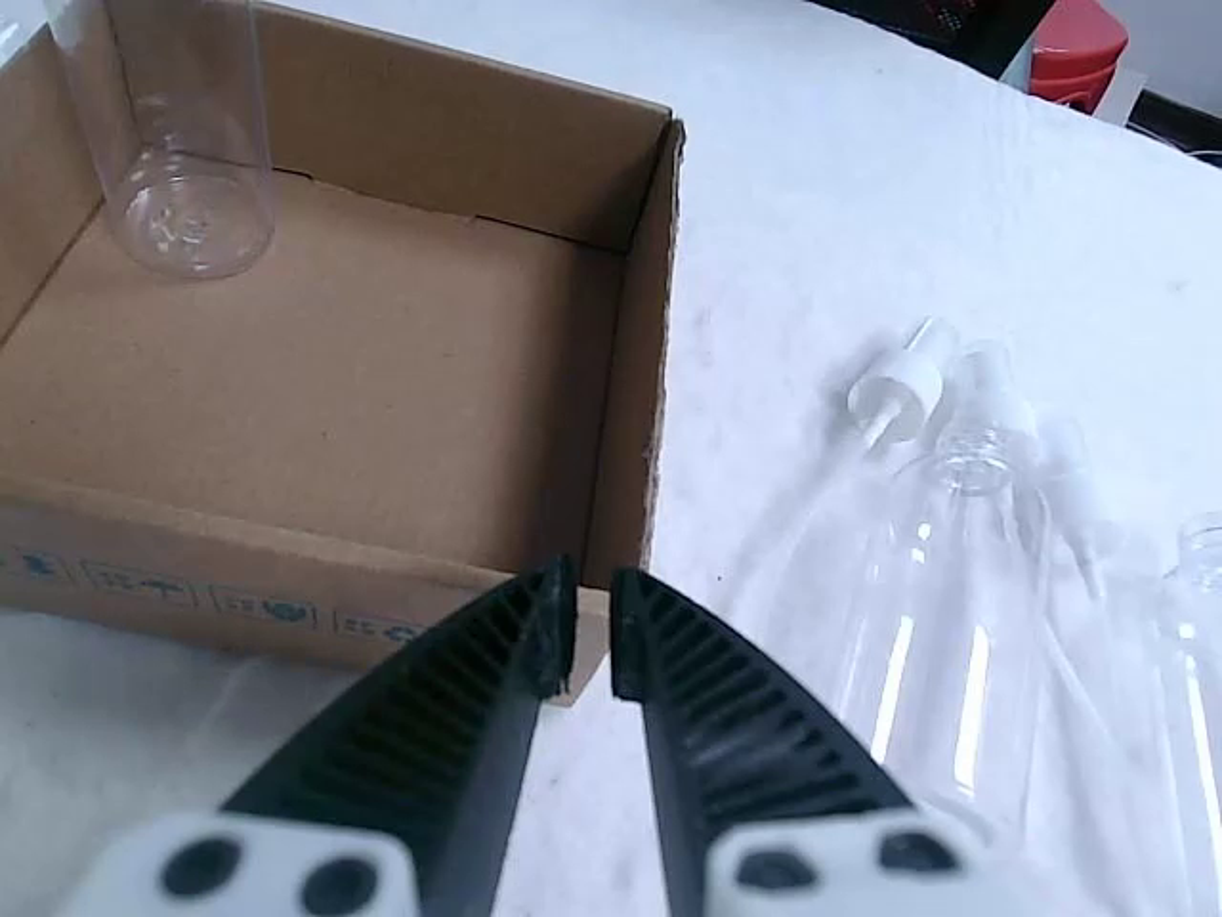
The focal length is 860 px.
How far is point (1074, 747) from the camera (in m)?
0.250
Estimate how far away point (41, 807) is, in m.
0.187
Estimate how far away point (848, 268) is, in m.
0.351
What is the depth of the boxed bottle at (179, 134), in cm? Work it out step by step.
Actual size ≈ 5.3 cm
Opposite edges: (87, 143), (264, 127)
Apparent size = √((264 - 87)² + (143 - 127)²) = 178 px
Distance = focal length · actual size / apparent size = 860 · 5.3 / 178 = 25.6 cm
